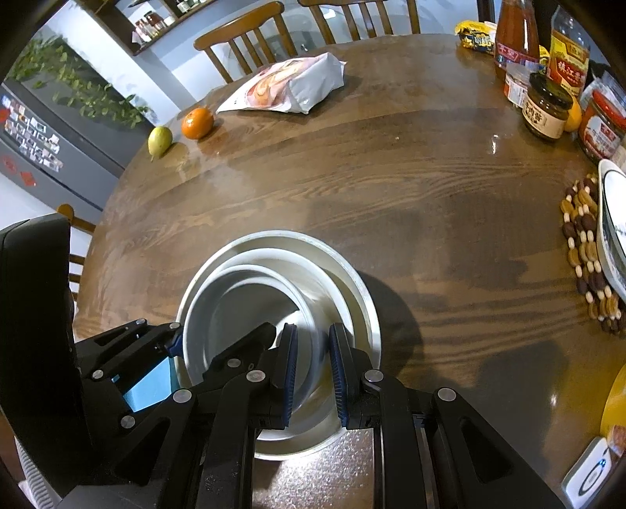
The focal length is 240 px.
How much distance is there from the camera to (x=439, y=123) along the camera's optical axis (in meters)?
0.205

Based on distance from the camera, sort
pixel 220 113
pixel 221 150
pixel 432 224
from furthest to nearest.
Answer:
pixel 220 113, pixel 221 150, pixel 432 224

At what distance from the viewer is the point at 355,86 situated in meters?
0.272

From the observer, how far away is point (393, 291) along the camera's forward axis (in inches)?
6.74

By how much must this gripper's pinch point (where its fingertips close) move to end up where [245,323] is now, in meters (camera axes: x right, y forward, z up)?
(-0.045, 0.023, 0.000)

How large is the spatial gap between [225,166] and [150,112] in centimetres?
133.5

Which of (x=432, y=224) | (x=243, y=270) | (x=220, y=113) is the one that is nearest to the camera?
(x=243, y=270)

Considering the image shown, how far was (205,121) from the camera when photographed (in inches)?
12.93

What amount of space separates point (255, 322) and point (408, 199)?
158 millimetres

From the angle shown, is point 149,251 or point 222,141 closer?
point 149,251

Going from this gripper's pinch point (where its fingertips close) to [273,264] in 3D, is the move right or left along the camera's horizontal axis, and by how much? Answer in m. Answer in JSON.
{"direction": "left", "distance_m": 0.024}

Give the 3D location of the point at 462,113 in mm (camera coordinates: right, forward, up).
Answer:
(178, 199, 181)

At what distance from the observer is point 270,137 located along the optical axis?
0.284 meters

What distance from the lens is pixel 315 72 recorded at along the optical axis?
0.753 ft

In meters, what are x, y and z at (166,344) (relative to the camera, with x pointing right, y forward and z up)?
(-0.088, 0.122, -0.046)

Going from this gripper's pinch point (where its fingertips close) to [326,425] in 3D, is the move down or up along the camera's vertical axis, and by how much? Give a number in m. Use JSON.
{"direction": "down", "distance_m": 0.046}

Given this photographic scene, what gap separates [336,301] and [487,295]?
11.9 centimetres

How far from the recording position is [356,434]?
144 mm

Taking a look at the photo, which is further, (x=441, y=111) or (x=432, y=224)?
(x=441, y=111)

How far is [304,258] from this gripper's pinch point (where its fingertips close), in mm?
43

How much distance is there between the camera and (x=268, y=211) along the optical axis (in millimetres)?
238

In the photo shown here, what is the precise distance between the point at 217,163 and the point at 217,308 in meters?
0.253

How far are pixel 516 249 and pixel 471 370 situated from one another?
0.339 feet

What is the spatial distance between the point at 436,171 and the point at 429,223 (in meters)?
0.058

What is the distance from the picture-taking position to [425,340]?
0.497 feet

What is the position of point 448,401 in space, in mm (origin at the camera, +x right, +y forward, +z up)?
(45, 61, -44)

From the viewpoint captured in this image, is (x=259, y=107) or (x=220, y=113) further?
(x=220, y=113)
